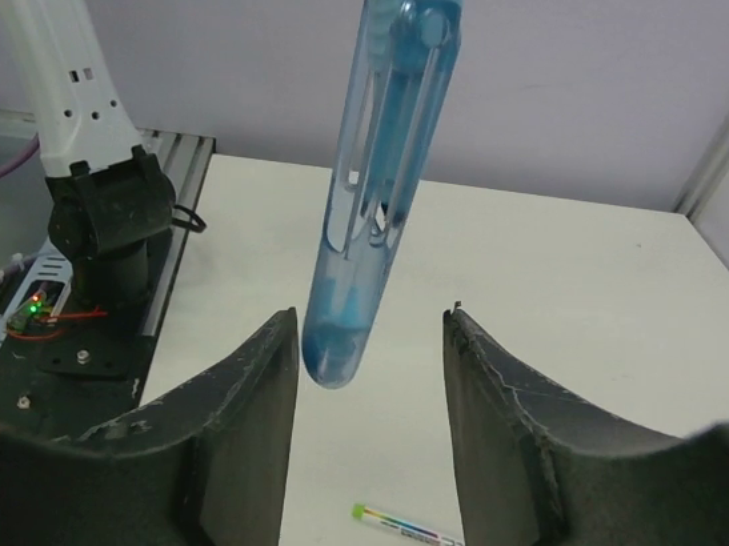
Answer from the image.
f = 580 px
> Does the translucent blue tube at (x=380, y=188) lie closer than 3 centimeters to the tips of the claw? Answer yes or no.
no
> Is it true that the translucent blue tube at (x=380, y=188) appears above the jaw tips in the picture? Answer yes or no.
yes
